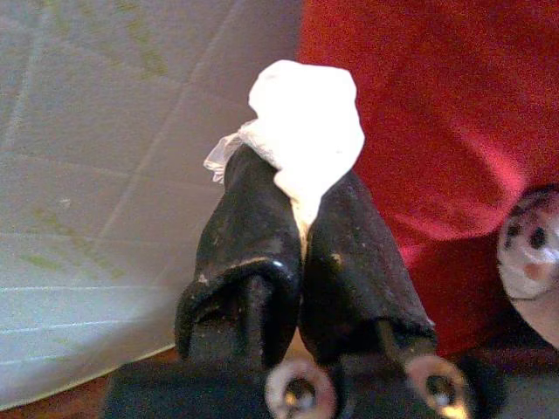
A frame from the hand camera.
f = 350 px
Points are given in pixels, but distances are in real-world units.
Straight-line distance, point (19, 61) to point (384, 55): 8.6 inches.
The distance between the lens and point (384, 55) is 4.8 inches.
Between point (113, 55) and point (76, 121), the distance is 2.4 inches.
Comparing how far point (19, 61) and point (389, 72) are from the camera, the farther is point (19, 61).
The distance from the camera to point (29, 333) is 17.9 inches.
A string stretched from point (78, 346) to point (389, 72) would measure 23.4 inches.
